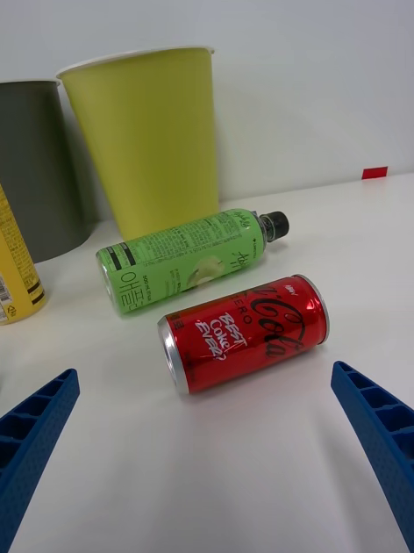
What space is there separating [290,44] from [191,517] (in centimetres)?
61.1

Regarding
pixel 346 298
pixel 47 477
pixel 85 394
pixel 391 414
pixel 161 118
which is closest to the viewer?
pixel 391 414

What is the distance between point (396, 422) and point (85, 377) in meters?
0.215

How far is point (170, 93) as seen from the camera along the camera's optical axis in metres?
0.394

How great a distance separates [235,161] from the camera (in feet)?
1.995

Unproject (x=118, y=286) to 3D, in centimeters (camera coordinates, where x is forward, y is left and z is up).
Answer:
(29.8, 7.6, -0.9)

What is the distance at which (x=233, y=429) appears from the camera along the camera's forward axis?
20.0cm

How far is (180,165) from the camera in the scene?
1.454ft

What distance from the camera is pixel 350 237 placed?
1.348 ft

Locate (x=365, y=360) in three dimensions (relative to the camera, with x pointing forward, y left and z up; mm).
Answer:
(232, -107, -57)

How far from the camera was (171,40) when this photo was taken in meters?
0.513

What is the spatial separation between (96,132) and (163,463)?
0.381 m

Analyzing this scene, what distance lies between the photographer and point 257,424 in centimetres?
20.0

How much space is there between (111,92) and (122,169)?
0.293 ft

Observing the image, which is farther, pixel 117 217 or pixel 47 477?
pixel 117 217

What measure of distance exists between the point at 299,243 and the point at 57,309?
286 mm

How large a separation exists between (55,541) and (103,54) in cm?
59.2

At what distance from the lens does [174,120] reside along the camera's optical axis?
0.412 metres

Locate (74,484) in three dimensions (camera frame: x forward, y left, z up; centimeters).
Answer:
(18.4, 7.1, -11.2)

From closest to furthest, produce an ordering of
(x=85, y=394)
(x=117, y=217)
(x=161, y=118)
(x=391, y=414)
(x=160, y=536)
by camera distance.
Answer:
1. (x=391, y=414)
2. (x=160, y=536)
3. (x=85, y=394)
4. (x=161, y=118)
5. (x=117, y=217)

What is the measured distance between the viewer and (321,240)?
415mm

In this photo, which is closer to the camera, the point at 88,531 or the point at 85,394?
the point at 88,531
